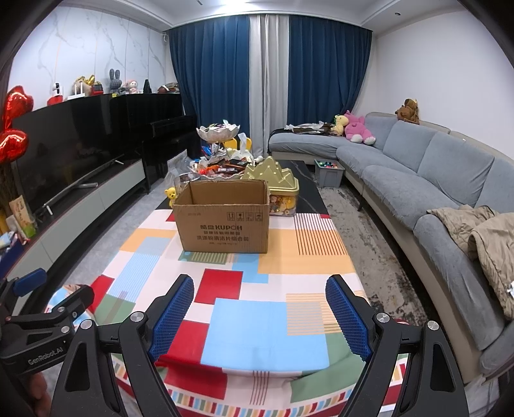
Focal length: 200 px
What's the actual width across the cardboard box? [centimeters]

23.2 centimeters

